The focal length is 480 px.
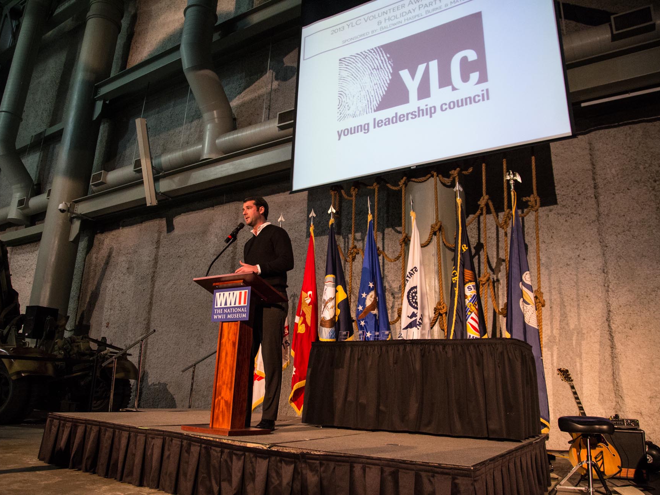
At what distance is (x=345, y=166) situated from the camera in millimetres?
4148

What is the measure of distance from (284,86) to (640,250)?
4202 mm

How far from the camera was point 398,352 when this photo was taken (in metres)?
2.75

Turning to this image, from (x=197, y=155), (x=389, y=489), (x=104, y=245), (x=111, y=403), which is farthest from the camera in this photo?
(x=104, y=245)

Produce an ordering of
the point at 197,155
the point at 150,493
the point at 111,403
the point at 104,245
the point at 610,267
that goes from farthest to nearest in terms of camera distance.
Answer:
the point at 104,245 > the point at 197,155 > the point at 111,403 > the point at 610,267 > the point at 150,493

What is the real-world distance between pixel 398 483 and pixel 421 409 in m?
0.97

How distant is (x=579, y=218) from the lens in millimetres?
3848

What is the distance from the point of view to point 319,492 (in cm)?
180

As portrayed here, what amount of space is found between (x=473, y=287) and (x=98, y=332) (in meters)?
5.49

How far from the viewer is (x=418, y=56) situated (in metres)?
4.00

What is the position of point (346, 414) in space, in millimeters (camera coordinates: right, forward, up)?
(98, 2822, -973)

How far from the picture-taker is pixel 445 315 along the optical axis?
3.56m

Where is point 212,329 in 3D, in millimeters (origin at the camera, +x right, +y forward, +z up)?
(-1362, 5593, -949)

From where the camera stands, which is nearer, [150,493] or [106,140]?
[150,493]

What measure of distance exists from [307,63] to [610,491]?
414cm

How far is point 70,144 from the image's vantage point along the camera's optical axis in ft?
24.3

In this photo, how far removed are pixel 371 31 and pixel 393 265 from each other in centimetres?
215

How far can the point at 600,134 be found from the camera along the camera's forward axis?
3.97 metres

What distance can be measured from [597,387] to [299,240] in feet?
10.1

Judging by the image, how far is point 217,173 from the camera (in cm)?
565

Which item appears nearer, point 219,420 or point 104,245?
point 219,420

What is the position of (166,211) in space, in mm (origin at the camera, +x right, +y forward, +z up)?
(-2260, 6667, 497)

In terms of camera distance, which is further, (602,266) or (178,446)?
(602,266)
